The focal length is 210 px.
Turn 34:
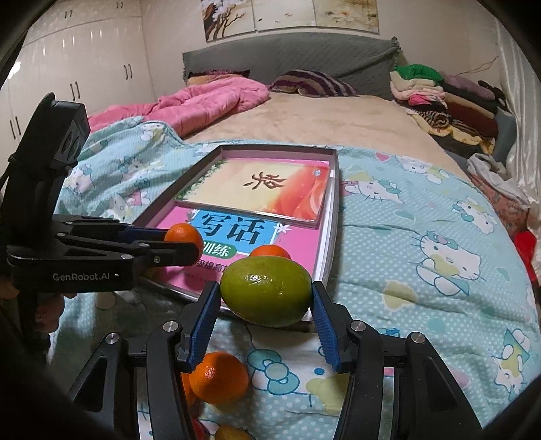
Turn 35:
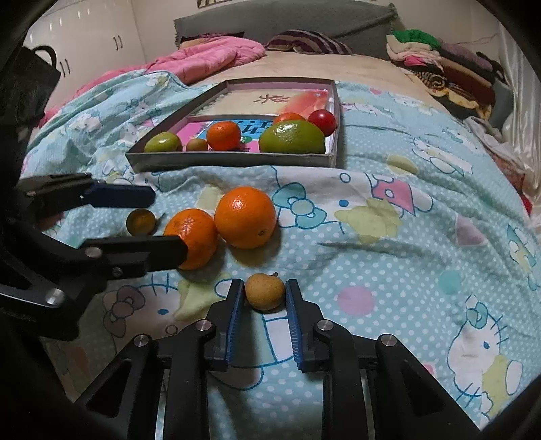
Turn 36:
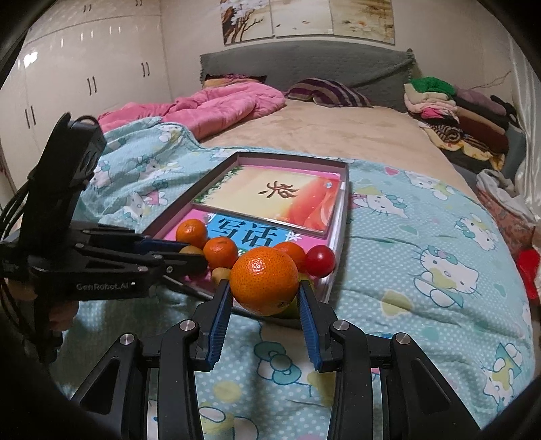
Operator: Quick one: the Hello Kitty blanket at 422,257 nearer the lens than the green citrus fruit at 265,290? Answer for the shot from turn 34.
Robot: no
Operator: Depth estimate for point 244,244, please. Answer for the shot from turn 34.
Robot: approx. 22.0 cm
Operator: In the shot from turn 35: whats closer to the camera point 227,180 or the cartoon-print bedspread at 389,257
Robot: the cartoon-print bedspread at 389,257
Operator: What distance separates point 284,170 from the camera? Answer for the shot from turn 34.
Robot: approx. 31.7 cm
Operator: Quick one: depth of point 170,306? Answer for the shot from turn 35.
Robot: approx. 11.8 cm
